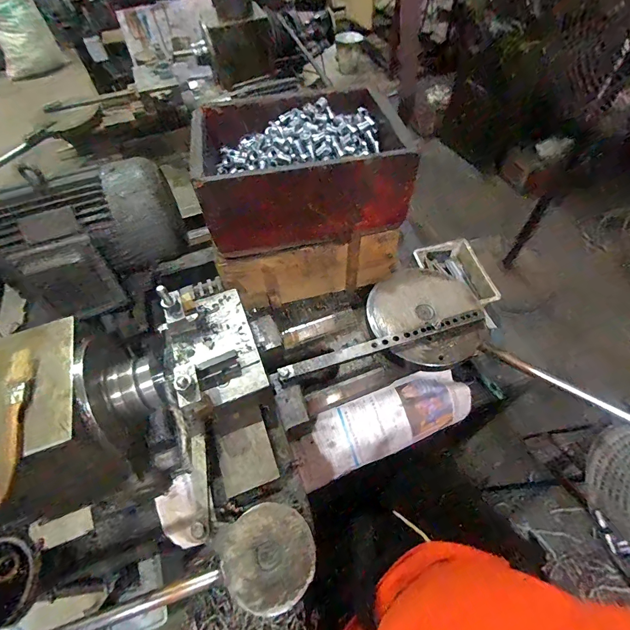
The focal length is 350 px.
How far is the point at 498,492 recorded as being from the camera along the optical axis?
2.013 feet

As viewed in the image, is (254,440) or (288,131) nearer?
(254,440)

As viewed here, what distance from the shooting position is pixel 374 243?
67.2 cm

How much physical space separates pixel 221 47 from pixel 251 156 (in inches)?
26.72

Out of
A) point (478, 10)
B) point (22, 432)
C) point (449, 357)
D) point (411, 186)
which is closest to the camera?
point (22, 432)

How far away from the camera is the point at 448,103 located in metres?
2.342

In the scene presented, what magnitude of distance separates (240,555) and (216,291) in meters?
0.373

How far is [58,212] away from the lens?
55.0 cm

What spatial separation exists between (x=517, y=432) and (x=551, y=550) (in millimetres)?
186

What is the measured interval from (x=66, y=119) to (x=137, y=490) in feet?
3.827

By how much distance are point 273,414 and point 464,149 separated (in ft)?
8.209

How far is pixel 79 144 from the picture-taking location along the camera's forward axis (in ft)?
3.654

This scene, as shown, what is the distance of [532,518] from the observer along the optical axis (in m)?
0.578

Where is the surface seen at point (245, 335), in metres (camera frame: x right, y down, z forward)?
(-0.101, 0.030, 0.506)

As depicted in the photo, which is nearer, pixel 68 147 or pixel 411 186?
pixel 411 186

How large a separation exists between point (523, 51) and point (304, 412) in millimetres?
2163

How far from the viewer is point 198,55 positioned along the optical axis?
1057 mm

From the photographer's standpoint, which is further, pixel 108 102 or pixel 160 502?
pixel 108 102

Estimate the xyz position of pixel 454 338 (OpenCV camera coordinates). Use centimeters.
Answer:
(21.8, 3.7, 54.4)

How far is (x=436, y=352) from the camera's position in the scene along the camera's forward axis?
535mm

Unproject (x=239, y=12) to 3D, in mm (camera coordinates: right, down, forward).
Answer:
(-216, -861, 991)

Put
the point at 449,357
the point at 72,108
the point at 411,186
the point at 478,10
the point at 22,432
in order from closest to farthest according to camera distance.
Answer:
the point at 22,432, the point at 449,357, the point at 411,186, the point at 72,108, the point at 478,10

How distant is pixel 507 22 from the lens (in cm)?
174.5
